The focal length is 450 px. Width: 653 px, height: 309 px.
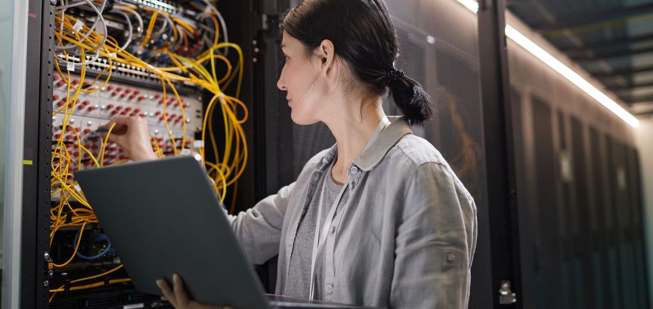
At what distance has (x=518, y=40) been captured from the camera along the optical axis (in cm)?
607

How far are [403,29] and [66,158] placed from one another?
1.09 meters

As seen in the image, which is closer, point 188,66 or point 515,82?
point 188,66

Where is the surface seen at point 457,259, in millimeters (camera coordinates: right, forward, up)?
(265, 902, -212)

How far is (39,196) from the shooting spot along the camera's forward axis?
1043mm

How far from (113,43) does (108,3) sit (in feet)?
0.44

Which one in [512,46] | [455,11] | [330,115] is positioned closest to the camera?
[330,115]

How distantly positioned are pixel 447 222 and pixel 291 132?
84cm

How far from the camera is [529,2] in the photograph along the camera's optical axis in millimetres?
5539

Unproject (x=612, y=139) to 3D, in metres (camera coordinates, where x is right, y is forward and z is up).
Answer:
(6.16, 9.63, 0.32)

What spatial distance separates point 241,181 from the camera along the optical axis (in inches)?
66.1

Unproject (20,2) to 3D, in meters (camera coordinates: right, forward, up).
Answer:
(-0.71, 1.04, 0.35)

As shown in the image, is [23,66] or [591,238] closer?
[23,66]

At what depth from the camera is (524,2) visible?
5609mm

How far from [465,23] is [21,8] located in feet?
4.18

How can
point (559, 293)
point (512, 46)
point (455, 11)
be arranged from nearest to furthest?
point (455, 11), point (512, 46), point (559, 293)

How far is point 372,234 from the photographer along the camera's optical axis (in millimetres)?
1001

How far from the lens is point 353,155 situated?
1177 mm

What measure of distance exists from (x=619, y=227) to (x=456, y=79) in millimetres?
10926

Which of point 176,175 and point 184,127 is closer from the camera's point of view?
point 176,175

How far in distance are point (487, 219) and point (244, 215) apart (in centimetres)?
79

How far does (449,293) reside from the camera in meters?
0.89

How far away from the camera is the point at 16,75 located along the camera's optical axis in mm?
1019
